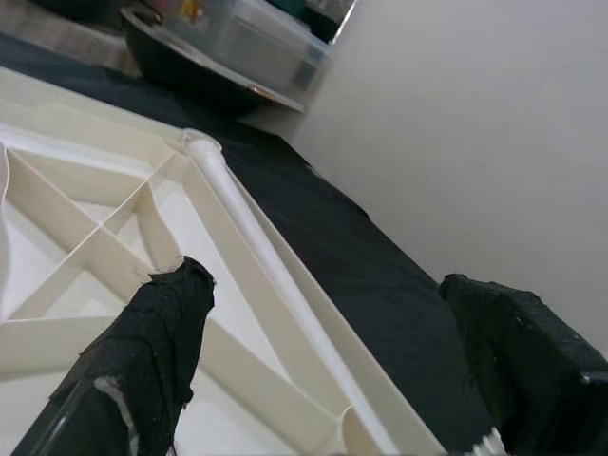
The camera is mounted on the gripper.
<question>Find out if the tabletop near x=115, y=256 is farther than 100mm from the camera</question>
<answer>yes</answer>
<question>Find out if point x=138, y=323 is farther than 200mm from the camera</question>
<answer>no</answer>
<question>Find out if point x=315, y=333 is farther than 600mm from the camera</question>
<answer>no</answer>
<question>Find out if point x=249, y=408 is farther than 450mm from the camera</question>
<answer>no</answer>
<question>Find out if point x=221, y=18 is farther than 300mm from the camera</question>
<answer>yes</answer>
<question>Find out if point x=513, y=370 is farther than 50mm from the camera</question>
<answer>yes</answer>
